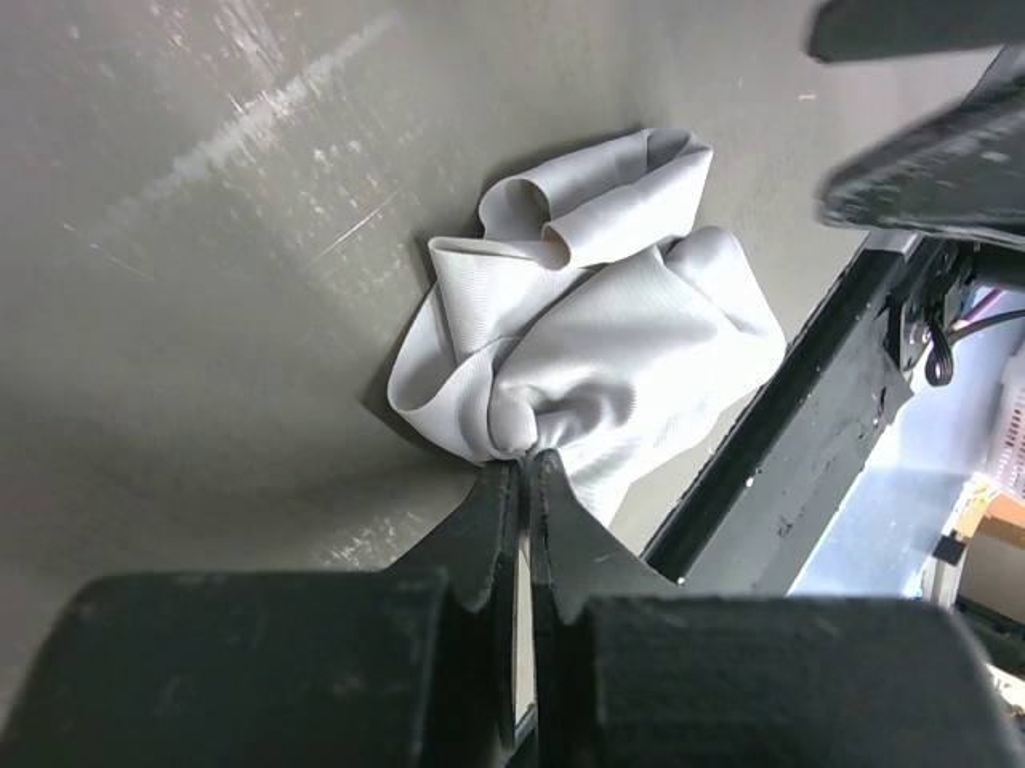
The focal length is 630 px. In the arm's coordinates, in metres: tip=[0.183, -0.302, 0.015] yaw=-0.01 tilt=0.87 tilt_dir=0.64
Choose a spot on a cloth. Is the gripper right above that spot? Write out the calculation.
Cloth: at (593, 332)
Spot straight below the gripper: (508, 456)
Gap right in the picture: about 0.011 m
Gap up in the picture: about 0.033 m
Picture right, in the arm's axes = (cos(yaw), sin(yaw)) = (cos(-0.01), sin(-0.01)) = (1.000, -0.010)
Picture up, in the arm's axes = (-sin(yaw), cos(yaw)) = (0.010, 1.000)
Move = gap right * picture right + gap up * picture up = 0.011 * (1.000, -0.010) + 0.033 * (0.010, 1.000) = (0.011, 0.033) m
Goal = tip + move = (0.183, -0.302) + (0.011, 0.033) = (0.194, -0.269) m
Distance to move = sqrt(0.011^2 + 0.033^2) = 0.035 m
Lined up (within 0.02 m)? 0.035 >= 0.02, so no
